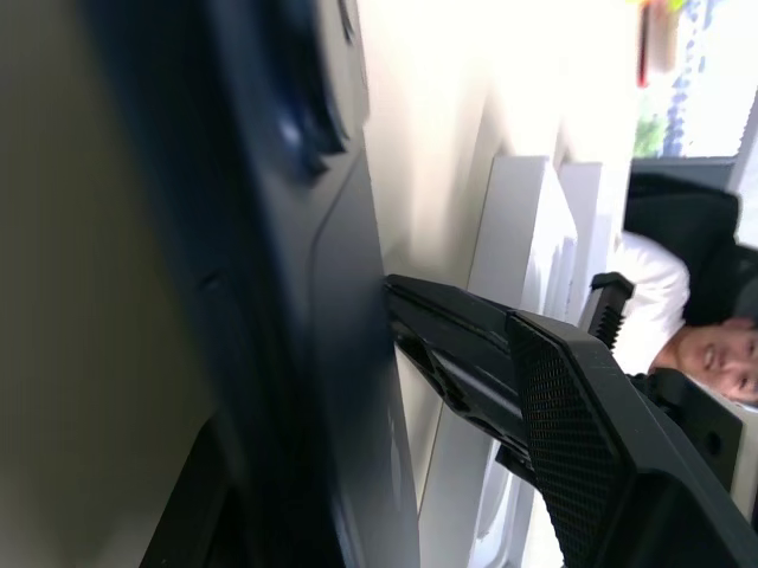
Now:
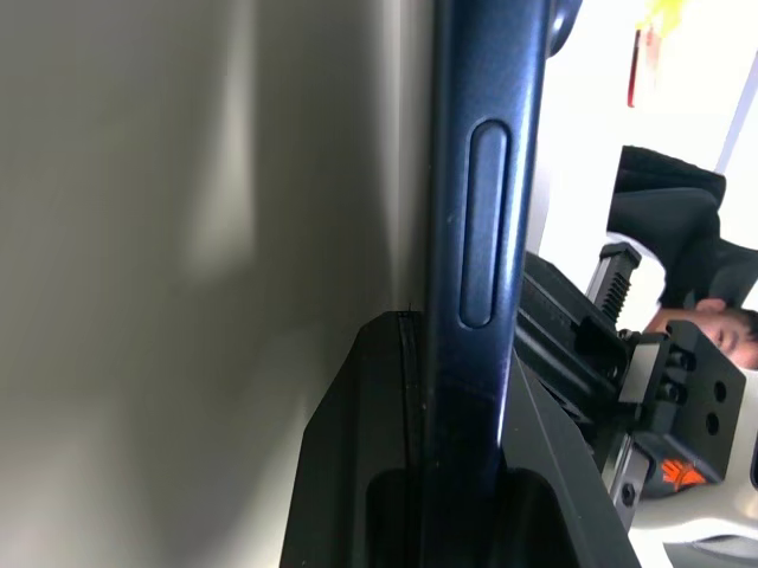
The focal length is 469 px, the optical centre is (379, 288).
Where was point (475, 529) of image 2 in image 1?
out of view
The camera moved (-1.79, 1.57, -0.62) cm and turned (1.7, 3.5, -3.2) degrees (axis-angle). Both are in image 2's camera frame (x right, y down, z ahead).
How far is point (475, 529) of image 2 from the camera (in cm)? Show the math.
Same point in image 1: out of view, so can't triangulate
Depth by eye: about 5.9 cm
